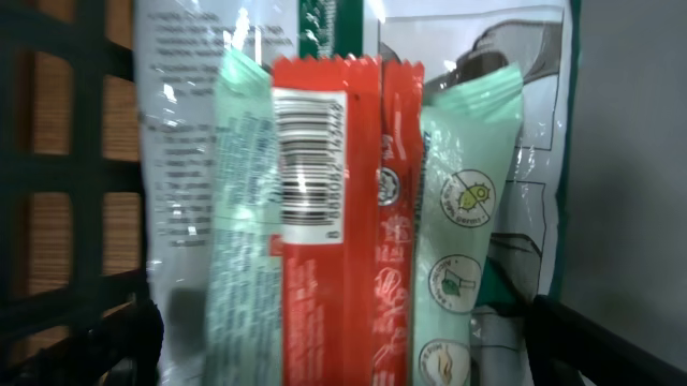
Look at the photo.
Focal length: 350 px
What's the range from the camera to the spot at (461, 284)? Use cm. 7.4 centimeters.
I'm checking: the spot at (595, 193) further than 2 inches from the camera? Yes
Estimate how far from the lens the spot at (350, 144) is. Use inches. 2.8 inches or so.
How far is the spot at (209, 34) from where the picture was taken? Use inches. Maybe 4.2 inches.
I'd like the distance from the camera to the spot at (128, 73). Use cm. Looks like 11.1 centimeters.
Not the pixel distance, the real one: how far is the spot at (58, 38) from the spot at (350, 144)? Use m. Best guess: 0.087 meters.
